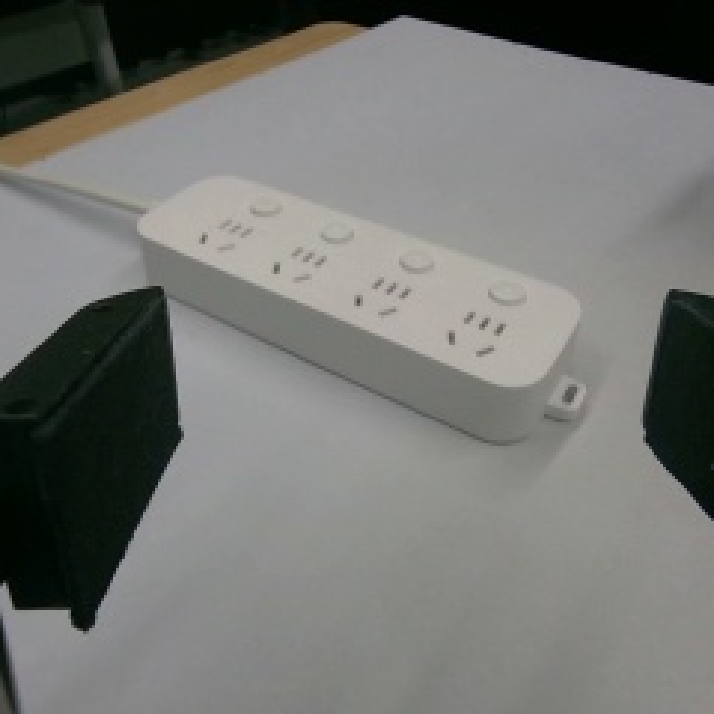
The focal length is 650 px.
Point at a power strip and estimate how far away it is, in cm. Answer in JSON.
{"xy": [447, 331], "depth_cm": 24.9}
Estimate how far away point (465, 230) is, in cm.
35.9
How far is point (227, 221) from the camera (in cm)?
30.7
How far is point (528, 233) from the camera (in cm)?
35.5
